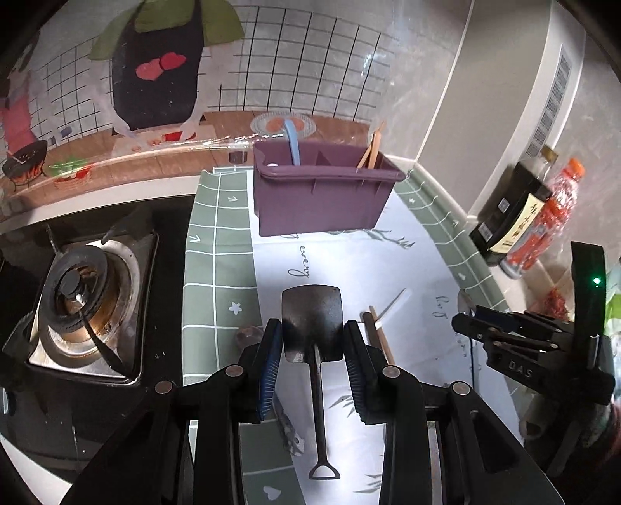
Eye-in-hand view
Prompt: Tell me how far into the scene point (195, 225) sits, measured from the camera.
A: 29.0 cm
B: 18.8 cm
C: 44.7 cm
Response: A

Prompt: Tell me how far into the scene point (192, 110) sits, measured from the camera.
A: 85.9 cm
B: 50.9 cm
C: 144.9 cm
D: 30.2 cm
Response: D

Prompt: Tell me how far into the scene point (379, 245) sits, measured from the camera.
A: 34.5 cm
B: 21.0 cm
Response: A

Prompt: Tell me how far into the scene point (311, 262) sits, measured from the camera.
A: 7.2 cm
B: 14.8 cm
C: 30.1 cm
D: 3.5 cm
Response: C

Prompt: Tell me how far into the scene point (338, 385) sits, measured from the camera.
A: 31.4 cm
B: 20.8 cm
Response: B

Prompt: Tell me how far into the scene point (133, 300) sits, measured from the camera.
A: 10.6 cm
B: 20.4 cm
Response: B

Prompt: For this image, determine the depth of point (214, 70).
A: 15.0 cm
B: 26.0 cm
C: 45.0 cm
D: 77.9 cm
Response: B

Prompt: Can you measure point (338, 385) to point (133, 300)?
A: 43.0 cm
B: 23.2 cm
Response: B

